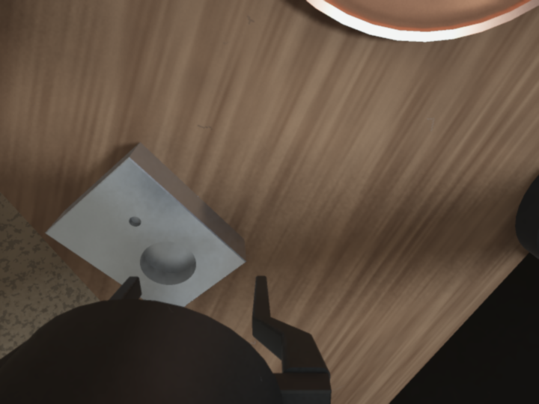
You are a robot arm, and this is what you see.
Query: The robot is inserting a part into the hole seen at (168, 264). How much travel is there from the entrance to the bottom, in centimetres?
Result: 1.0
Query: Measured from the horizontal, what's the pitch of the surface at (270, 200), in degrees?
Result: 0
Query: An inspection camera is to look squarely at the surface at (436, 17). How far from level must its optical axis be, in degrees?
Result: 64
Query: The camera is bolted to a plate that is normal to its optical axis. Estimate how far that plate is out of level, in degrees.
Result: 29
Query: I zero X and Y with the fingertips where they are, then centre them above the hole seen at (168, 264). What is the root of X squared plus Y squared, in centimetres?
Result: 2.6
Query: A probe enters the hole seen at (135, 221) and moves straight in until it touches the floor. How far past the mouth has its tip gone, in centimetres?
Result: 0.3
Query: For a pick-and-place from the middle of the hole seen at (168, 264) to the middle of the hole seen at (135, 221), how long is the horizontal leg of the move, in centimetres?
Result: 2.9
